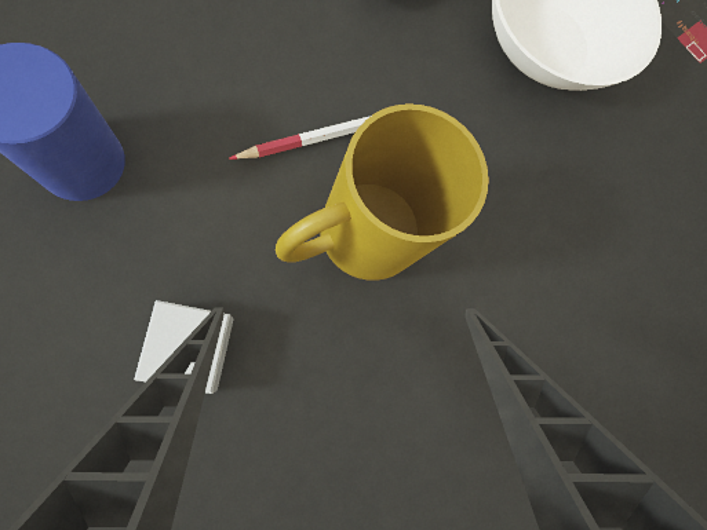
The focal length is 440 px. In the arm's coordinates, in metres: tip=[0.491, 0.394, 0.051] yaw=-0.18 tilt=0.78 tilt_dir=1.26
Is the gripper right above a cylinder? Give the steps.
Cylinder: pixel (40, 120)
Where the gripper would land, going straight down: (320, 326)
Error right in the image ≈ -0.143 m
Error up in the image ≈ 0.089 m
Image right, in the arm's axes = (cos(yaw), sin(yaw)) = (cos(-0.18), sin(-0.18)) = (0.984, -0.179)
Image up, in the arm's axes = (-sin(yaw), cos(yaw)) = (0.179, 0.984)
Move = error right × image right + error up × image up = -0.143 × (0.984, -0.179) + 0.089 × (0.179, 0.984) = (-0.125, 0.113) m
Target = tip + move = (0.491, 0.394) + (-0.125, 0.113) = (0.366, 0.507) m
Length of the move = √((-0.125)² + 0.113²) = 0.169 m
Lined up (within 0.02 m)? 0.169 ≥ 0.02, so no
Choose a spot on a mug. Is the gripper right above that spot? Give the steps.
Mug: pixel (401, 187)
Where the gripper would land, going straight down: (320, 326)
Error right in the image ≈ 0.051 m
Error up in the image ≈ 0.092 m
Image right, in the arm's axes = (cos(yaw), sin(yaw)) = (cos(-0.18), sin(-0.18)) = (0.984, -0.179)
Image up, in the arm's axes = (-sin(yaw), cos(yaw)) = (0.179, 0.984)
Move = error right × image right + error up × image up = 0.051 × (0.984, -0.179) + 0.092 × (0.179, 0.984) = (0.067, 0.081) m
Target = tip + move = (0.491, 0.394) + (0.067, 0.081) = (0.558, 0.475) m
Length of the move = √(0.067² + 0.081²) = 0.105 m
Lined up (within 0.02 m)? 0.105 ≥ 0.02, so no
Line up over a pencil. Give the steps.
Pencil: pixel (301, 139)
Where the gripper would land, going straight down: (320, 326)
Error right in the image ≈ -0.015 m
Error up in the image ≈ 0.124 m
Image right, in the arm's axes = (cos(yaw), sin(yaw)) = (cos(-0.18), sin(-0.18)) = (0.984, -0.179)
Image up, in the arm's axes = (-sin(yaw), cos(yaw)) = (0.179, 0.984)
Move = error right × image right + error up × image up = -0.015 × (0.984, -0.179) + 0.124 × (0.179, 0.984) = (0.007, 0.125) m
Target = tip + move = (0.491, 0.394) + (0.007, 0.125) = (0.498, 0.519) m
Length of the move = √(0.007² + 0.125²) = 0.125 m
Lined up already (within 0.02 m)? 0.125 ≥ 0.02, so no
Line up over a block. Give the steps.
Block: pixel (172, 333)
Where the gripper would land, going straight down: (320, 326)
Error right in the image ≈ -0.085 m
Error up in the image ≈ -0.007 m
Image right, in the arm's axes = (cos(yaw), sin(yaw)) = (cos(-0.18), sin(-0.18)) = (0.984, -0.179)
Image up, in the arm's axes = (-sin(yaw), cos(yaw)) = (0.179, 0.984)
Move = error right × image right + error up × image up = -0.085 × (0.984, -0.179) + (-0.007) × (0.179, 0.984) = (-0.085, 0.008) m
Target = tip + move = (0.491, 0.394) + (-0.085, 0.008) = (0.406, 0.402) m
Length of the move = √((-0.085)² + 0.008²) = 0.085 m
Lined up already (within 0.02 m)? 0.085 ≥ 0.02, so no
